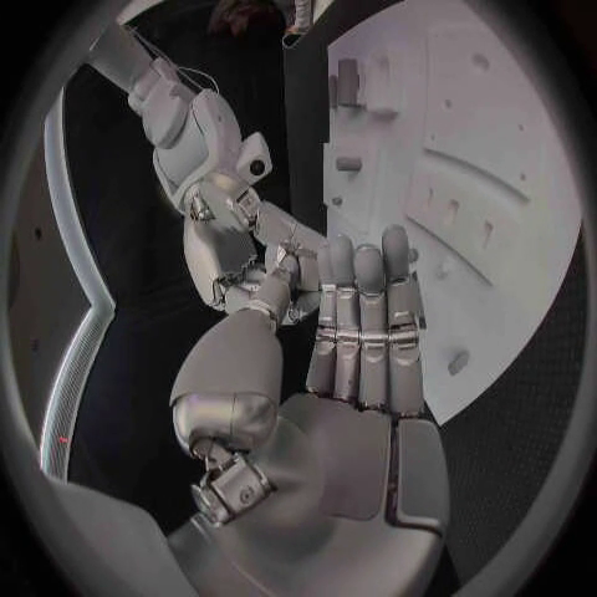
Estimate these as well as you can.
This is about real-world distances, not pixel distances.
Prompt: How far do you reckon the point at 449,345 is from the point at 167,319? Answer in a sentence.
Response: The estimated distance from the point at 167,319 to the point at 449,345 is 139.8 cm.

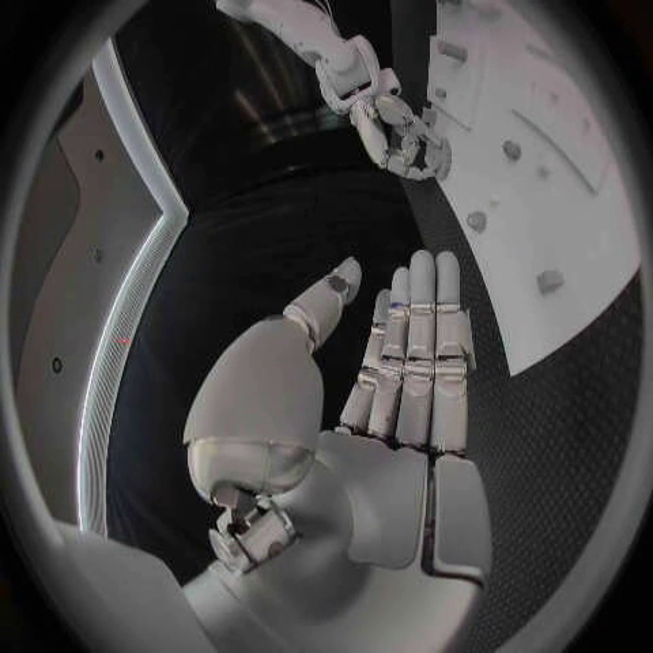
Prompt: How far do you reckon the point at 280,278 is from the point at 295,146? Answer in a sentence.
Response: The estimated distance from the point at 295,146 to the point at 280,278 is 85.5 cm.

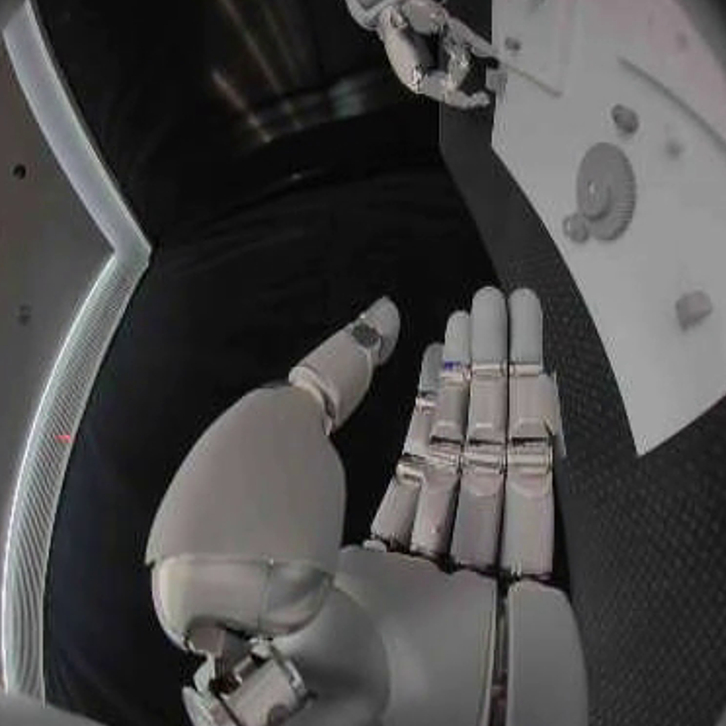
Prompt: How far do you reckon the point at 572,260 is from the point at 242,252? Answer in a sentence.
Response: The estimated distance from the point at 242,252 to the point at 572,260 is 125.1 cm.

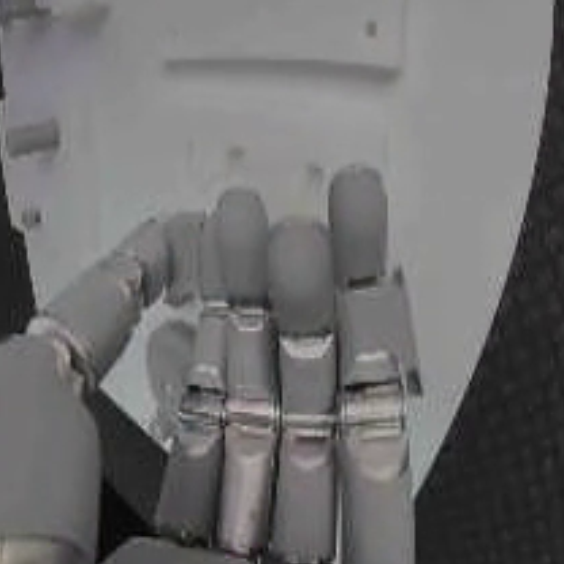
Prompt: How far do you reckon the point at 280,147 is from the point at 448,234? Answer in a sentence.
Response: The estimated distance from the point at 448,234 to the point at 280,147 is 7.0 cm.

